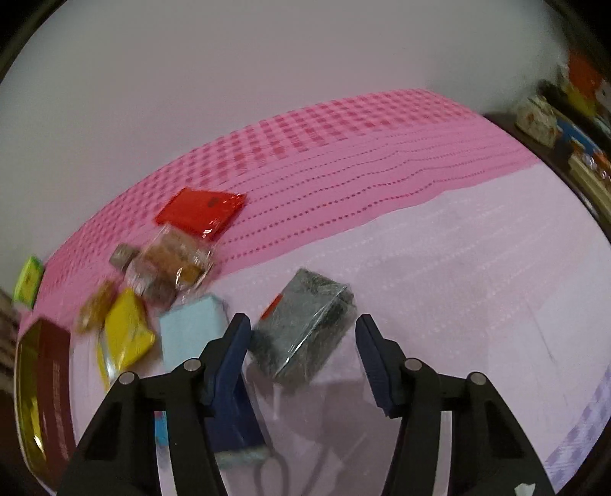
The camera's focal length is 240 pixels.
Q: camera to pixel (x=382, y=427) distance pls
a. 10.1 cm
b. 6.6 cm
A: a
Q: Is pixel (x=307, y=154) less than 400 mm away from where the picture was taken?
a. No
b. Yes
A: b
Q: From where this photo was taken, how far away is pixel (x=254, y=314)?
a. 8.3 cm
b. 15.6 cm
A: b
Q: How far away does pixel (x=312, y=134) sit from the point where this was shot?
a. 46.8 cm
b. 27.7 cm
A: b
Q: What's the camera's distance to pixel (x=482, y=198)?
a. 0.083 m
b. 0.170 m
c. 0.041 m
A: b
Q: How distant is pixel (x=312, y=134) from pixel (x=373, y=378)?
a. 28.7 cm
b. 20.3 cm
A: a
